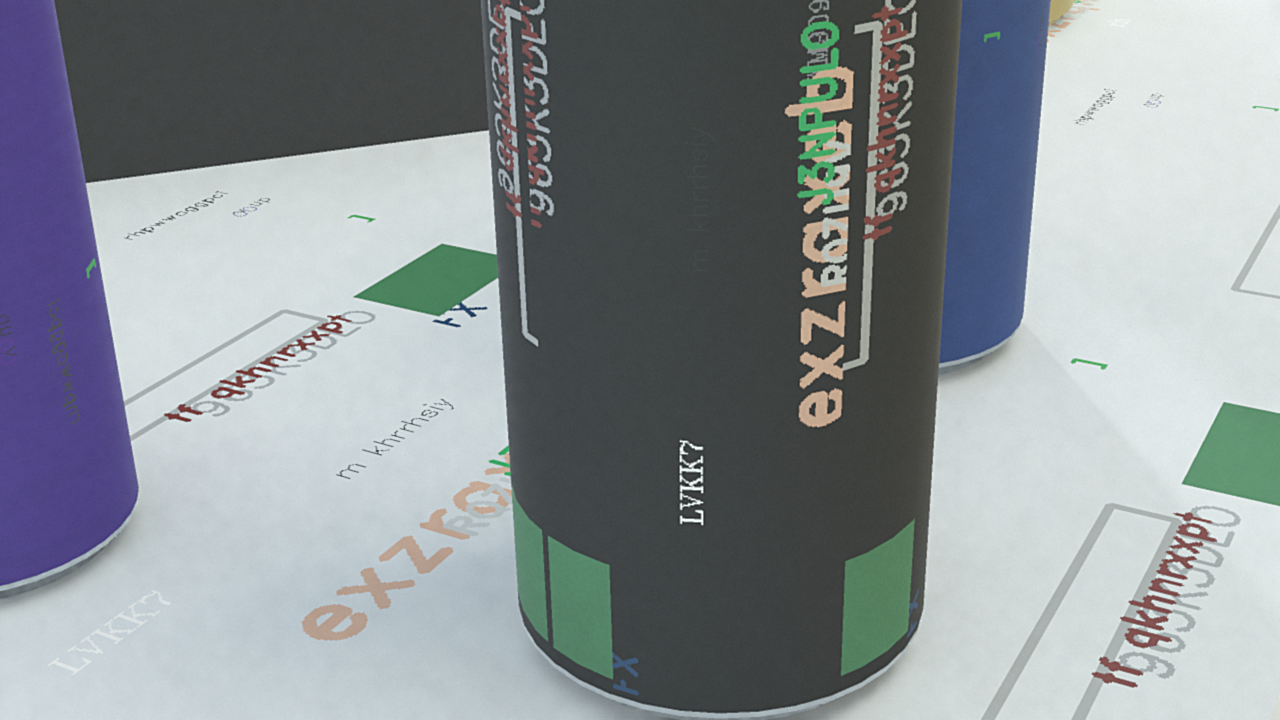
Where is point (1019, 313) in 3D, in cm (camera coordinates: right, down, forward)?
(8.1, -1.0, 36.6)

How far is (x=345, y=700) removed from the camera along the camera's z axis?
0.264 metres

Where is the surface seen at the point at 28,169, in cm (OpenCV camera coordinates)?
(-9.5, -3.0, 26.6)

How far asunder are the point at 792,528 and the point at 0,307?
129mm

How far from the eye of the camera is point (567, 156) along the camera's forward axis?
0.221 meters

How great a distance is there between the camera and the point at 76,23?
45.6 cm

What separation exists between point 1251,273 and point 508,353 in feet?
0.735

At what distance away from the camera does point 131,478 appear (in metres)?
0.306

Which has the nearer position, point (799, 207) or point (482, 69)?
point (799, 207)

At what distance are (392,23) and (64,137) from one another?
0.721 feet

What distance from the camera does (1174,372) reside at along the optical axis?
357 mm

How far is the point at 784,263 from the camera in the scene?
22.0 cm

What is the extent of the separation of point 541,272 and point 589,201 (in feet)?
0.052

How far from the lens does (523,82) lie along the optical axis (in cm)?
22.2

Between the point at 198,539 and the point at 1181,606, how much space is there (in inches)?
6.71

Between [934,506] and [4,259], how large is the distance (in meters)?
0.165

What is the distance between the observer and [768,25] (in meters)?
0.206

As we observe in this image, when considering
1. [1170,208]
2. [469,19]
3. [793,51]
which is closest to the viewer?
[793,51]

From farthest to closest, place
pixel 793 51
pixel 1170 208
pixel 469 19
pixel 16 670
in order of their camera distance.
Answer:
pixel 469 19
pixel 1170 208
pixel 16 670
pixel 793 51

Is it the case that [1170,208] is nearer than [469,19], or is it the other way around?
[1170,208]

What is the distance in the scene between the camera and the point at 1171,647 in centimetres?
27.2

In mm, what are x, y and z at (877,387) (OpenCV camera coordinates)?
(33, 4, 235)
